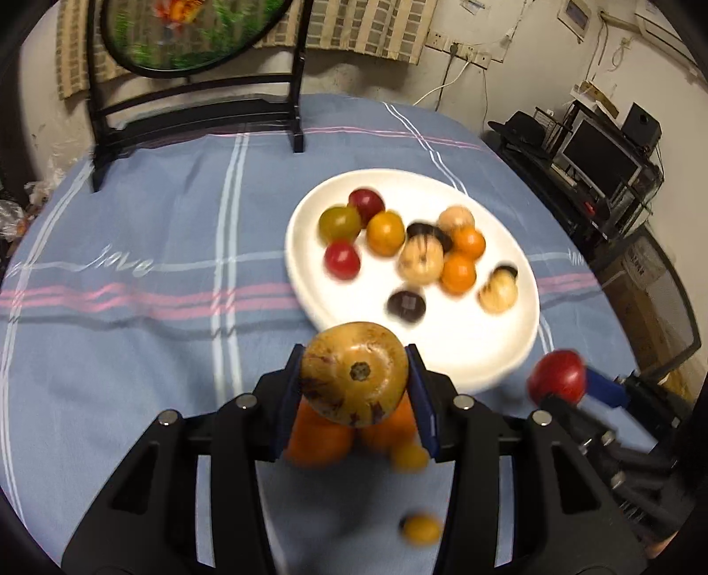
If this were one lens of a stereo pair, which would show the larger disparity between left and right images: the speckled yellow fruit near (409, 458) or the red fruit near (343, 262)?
the speckled yellow fruit
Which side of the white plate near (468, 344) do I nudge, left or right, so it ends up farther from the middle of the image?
left
